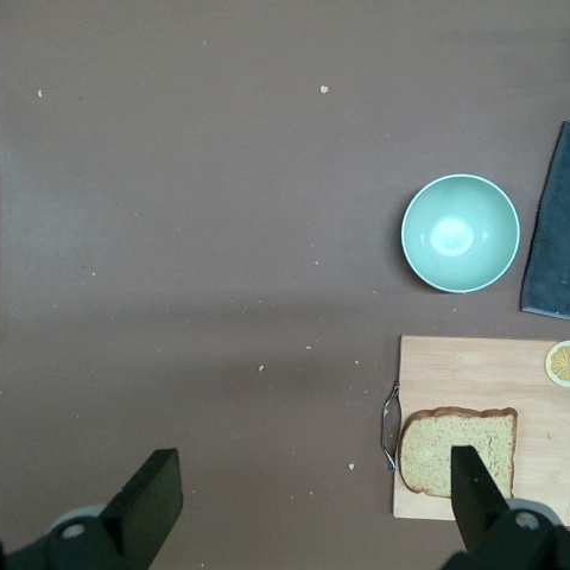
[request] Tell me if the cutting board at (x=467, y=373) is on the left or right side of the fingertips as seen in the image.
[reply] right
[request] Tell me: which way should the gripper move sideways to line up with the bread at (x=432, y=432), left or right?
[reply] right
